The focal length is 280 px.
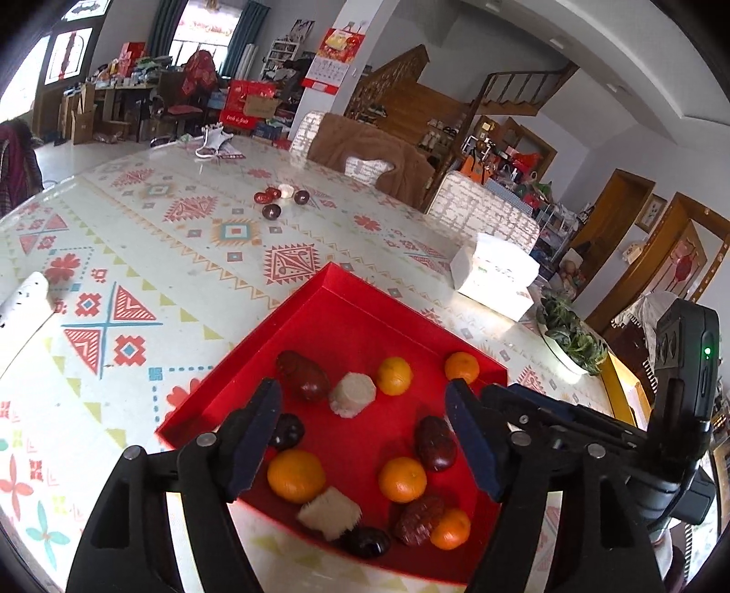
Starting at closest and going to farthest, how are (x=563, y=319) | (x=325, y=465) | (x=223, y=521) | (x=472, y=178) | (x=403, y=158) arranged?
(x=223, y=521) < (x=325, y=465) < (x=563, y=319) < (x=403, y=158) < (x=472, y=178)

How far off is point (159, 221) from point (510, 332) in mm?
553

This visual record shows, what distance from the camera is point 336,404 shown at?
20.3 centimetres

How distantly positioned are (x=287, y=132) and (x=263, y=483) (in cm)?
275.4

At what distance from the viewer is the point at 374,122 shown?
122.44 inches

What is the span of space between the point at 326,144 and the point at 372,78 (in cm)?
284.9

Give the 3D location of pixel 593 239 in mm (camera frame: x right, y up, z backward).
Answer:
(3166, 937, -2834)

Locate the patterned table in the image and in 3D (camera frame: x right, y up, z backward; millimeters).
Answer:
(191,255), at (-194, 58, -270)

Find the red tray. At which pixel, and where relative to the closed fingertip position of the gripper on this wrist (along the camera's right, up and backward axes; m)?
(328, 319), offset (-0.036, 0.023, -0.151)

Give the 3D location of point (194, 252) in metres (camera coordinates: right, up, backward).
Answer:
(-0.194, 0.062, -0.275)

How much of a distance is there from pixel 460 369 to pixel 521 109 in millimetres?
5184

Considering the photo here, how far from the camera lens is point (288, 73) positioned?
193.0 cm

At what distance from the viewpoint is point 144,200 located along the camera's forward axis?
0.994ft

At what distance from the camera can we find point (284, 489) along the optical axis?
0.437 ft

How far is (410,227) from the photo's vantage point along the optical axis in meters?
0.566

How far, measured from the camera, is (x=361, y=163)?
32.06 inches

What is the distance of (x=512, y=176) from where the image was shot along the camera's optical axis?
2.574 m

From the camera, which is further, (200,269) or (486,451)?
(200,269)

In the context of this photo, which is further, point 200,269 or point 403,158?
point 403,158
